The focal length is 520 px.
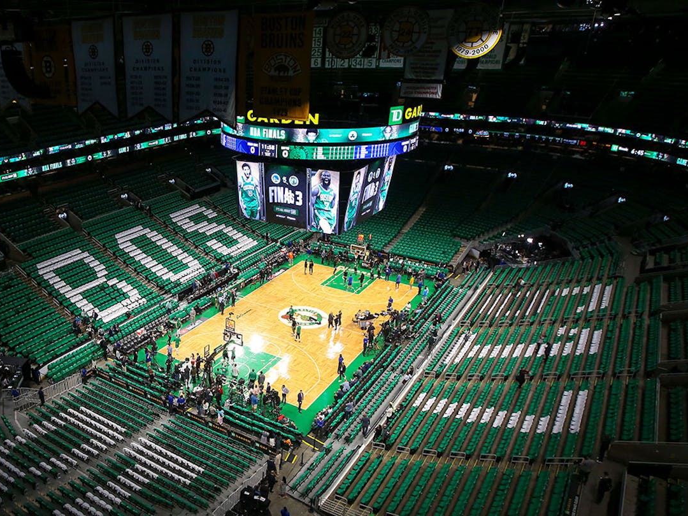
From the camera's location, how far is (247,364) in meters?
21.2

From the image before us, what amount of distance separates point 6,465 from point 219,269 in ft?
51.5

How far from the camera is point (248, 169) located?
2043 cm

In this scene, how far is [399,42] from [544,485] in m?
11.6

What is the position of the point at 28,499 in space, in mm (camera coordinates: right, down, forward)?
(-8434, 6463, 13275)

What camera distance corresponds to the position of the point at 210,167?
37265 millimetres

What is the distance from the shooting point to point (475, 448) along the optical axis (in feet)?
48.3

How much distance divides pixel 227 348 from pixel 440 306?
34.4 ft

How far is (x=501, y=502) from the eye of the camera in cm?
1202

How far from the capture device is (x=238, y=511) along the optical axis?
45.0 ft

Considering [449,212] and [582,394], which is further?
[449,212]

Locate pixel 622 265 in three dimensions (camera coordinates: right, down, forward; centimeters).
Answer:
(1245, 36, 2429)

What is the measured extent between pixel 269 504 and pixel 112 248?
61.3 feet

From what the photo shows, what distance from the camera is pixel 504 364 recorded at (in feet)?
62.7

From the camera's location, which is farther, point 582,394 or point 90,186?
point 90,186

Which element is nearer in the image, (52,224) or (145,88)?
(145,88)

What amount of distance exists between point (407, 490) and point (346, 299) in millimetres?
14521

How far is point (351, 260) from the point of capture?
32.1m

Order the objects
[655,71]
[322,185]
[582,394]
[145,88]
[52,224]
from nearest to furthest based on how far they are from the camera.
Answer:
[145,88]
[582,394]
[322,185]
[52,224]
[655,71]

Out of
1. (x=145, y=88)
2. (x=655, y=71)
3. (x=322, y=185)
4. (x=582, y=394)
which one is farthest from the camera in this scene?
(x=655, y=71)

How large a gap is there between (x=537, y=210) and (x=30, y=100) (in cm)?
2895

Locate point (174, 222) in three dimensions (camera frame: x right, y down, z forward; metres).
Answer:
(-10.50, -2.18, 31.32)

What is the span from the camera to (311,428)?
17.4m
